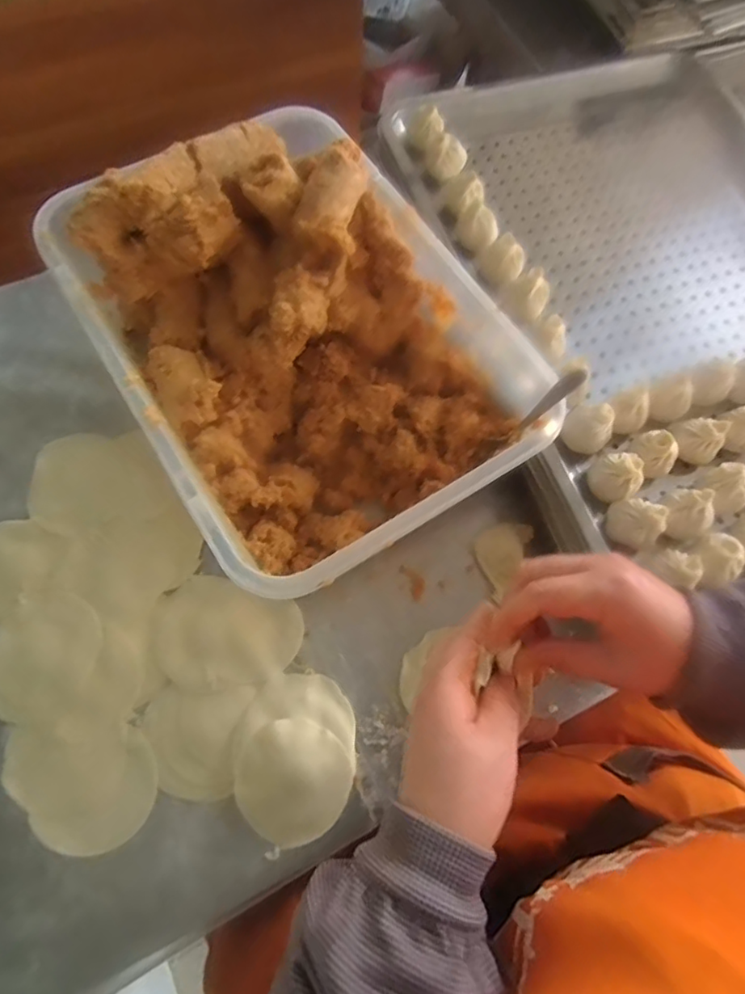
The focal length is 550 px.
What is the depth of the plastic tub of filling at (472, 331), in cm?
44.8
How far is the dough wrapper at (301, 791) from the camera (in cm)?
40.2
